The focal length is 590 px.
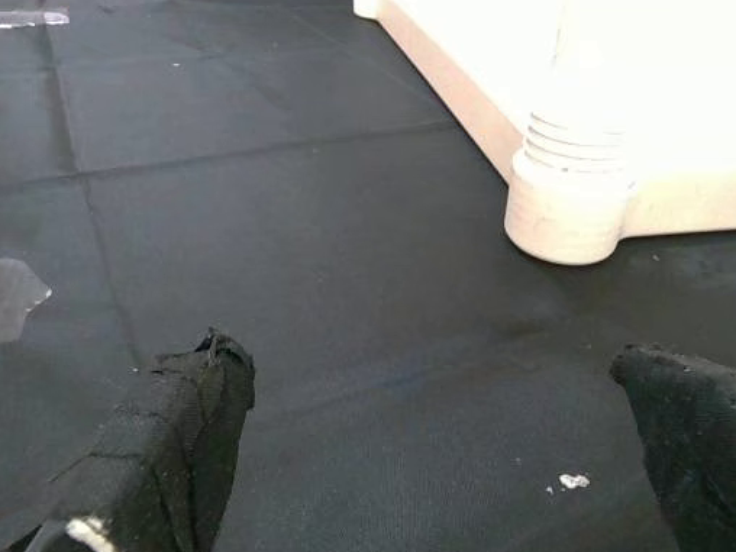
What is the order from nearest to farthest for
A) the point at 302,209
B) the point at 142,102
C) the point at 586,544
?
the point at 586,544, the point at 302,209, the point at 142,102

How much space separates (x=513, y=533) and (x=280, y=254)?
0.524ft

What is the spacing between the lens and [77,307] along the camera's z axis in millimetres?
237

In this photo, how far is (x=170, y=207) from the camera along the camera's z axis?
0.992ft

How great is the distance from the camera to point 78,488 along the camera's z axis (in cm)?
6.1

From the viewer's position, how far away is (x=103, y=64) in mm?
477

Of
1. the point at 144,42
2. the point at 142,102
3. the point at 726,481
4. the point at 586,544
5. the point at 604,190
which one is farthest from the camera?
the point at 144,42

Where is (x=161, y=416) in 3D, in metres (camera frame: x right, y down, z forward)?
(-0.025, 0.017, 0.072)

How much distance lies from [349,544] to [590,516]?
71mm

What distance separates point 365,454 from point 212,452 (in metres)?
0.11

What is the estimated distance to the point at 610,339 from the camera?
22.5 cm

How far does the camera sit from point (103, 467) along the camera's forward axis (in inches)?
2.52

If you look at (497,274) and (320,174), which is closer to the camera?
(497,274)

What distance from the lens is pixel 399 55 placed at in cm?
52.4

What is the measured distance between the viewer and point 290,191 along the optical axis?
320mm

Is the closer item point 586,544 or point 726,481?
point 726,481

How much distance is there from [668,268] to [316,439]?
7.34 inches

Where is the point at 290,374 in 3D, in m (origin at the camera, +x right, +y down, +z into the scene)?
(-0.028, 0.036, 0.208)

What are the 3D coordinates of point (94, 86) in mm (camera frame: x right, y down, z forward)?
(-199, -138, 439)

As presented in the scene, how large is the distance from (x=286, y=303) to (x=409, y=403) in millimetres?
72

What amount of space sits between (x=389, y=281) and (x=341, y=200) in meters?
0.08

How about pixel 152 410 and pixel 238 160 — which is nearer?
pixel 152 410

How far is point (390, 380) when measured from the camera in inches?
8.13
